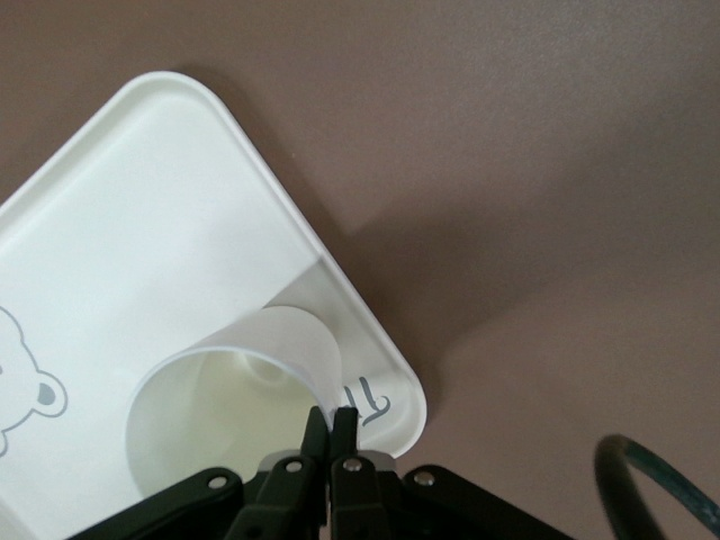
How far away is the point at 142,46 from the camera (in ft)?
0.67

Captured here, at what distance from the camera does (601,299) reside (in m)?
0.20

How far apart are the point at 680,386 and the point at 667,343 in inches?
0.92

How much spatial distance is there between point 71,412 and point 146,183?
6.05 inches

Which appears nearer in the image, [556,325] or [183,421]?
[183,421]

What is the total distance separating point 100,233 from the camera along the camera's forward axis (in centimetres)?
22.6

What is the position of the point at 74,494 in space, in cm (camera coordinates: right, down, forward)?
(-18.7, 14.5, 28.0)

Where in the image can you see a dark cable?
[615,477]

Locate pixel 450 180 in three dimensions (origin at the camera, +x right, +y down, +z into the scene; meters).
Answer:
(0.040, -0.041, 0.198)

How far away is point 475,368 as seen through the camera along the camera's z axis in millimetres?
220

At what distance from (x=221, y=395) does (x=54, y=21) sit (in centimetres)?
19.5

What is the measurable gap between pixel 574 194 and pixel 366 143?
9.5 cm

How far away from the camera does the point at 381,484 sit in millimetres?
115

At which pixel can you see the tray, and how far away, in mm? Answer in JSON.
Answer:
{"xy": [134, 225], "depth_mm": 222}

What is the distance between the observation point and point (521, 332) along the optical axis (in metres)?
0.21

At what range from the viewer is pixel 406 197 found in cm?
20.3

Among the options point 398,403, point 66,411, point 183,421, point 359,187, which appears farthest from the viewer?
point 66,411

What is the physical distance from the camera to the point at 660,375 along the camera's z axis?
206 mm

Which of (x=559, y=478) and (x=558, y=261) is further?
(x=559, y=478)
